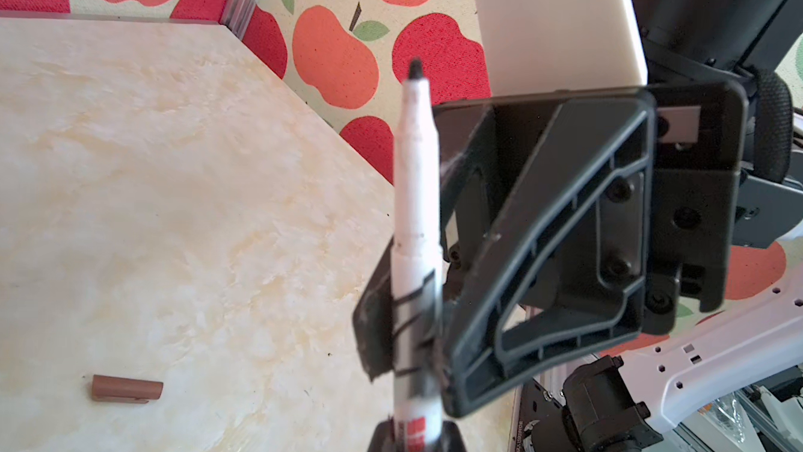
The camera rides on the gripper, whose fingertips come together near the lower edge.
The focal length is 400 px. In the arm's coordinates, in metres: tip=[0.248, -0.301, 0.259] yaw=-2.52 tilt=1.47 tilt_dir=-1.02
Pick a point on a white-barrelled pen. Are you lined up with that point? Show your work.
White-barrelled pen: pixel (417, 275)
Where the gripper would land, going straight down: (416, 438)
Gap right in the picture ≈ -0.022 m
Gap up in the picture ≈ 0.010 m
Picture right, in the arm's axes = (cos(yaw), sin(yaw)) = (cos(-2.52), sin(-2.52)) = (-0.813, -0.582)
Picture up, in the arm's axes = (-sin(yaw), cos(yaw)) = (0.582, -0.813)
Move = gap right * picture right + gap up * picture up = -0.022 * (-0.813, -0.582) + 0.010 * (0.582, -0.813) = (0.024, 0.005) m
Target = tip + move = (0.248, -0.301) + (0.024, 0.005) = (0.272, -0.296) m
Distance to move = sqrt(0.024^2 + 0.005^2) = 0.025 m
Lined up (within 0.02 m)? 0.025 >= 0.02, so no
